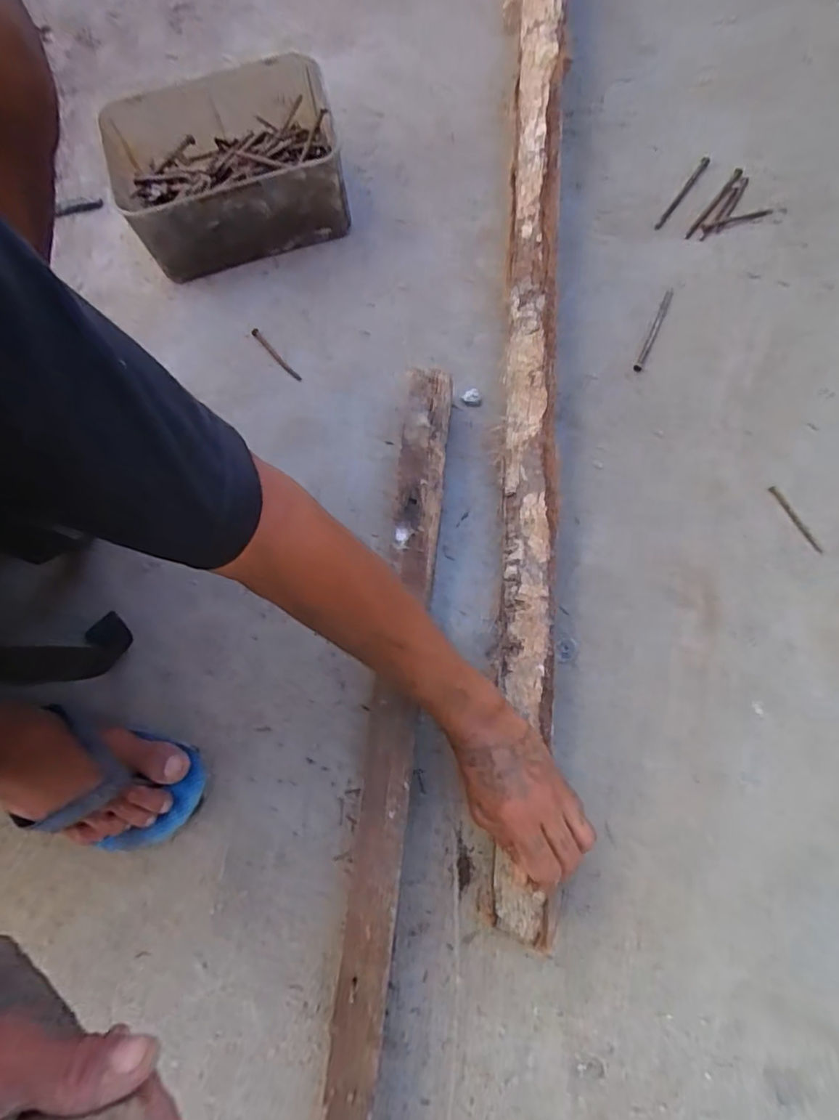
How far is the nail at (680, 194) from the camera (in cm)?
60.4
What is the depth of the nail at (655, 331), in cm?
58.0
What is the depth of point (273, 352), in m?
0.59
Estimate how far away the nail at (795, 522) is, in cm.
53.5
